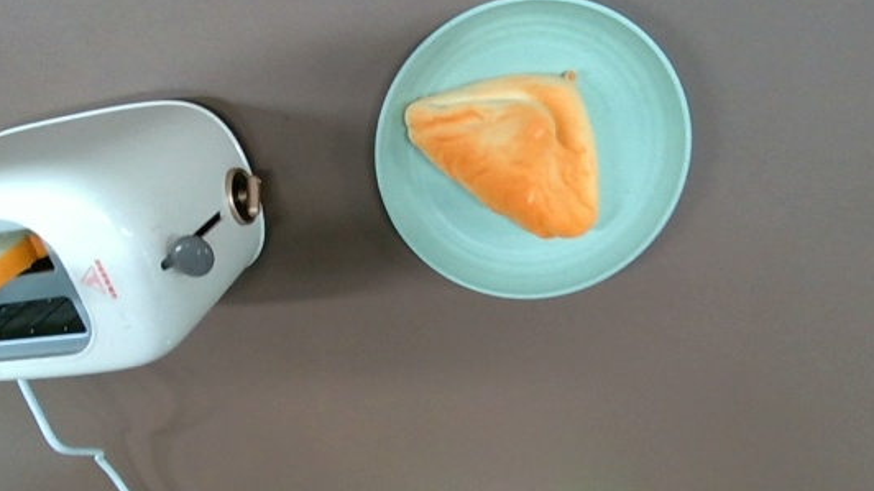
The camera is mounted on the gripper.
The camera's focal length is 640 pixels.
The green plate seen at x=653, y=171 measures 20.0 cm across.
Looking at the green plate seen at x=653, y=171 and the small grey button seen at x=191, y=258, what sits nearer the lens is the small grey button.
The distance of the small grey button seen at x=191, y=258 from the green plate seen at x=653, y=171 is about 29.4 cm.
